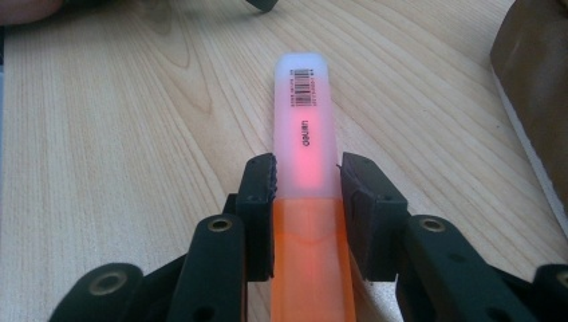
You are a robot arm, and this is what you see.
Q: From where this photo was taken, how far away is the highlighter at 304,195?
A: 8.9 centimetres.
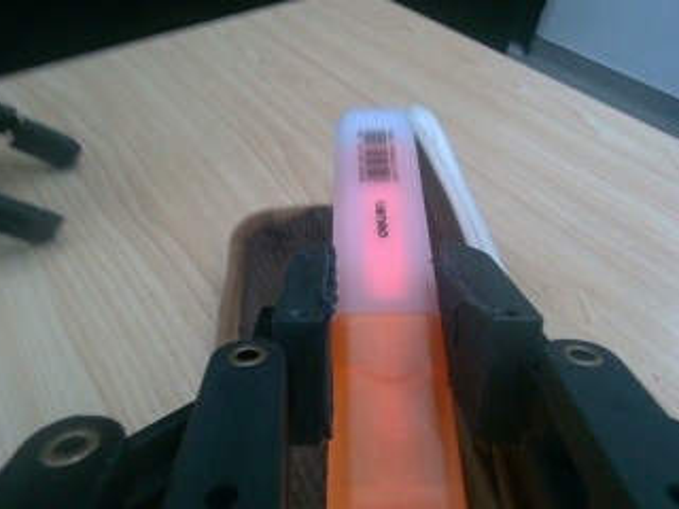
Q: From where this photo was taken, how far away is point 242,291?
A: 21.5 centimetres.
